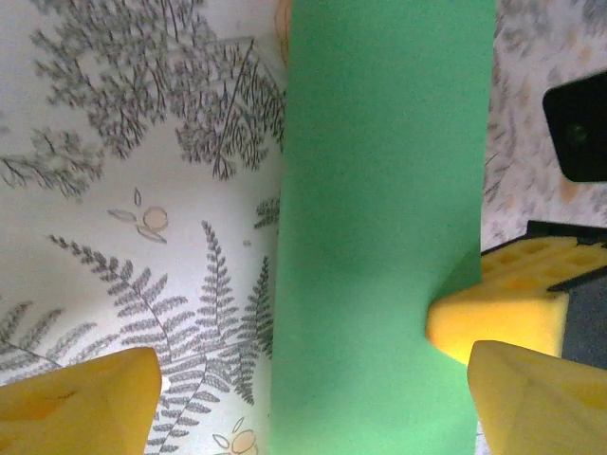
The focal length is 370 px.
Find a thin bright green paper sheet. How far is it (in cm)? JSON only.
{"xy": [391, 75], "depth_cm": 10.9}
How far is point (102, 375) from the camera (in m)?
0.075
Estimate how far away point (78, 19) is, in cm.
9.6
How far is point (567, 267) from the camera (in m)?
0.118
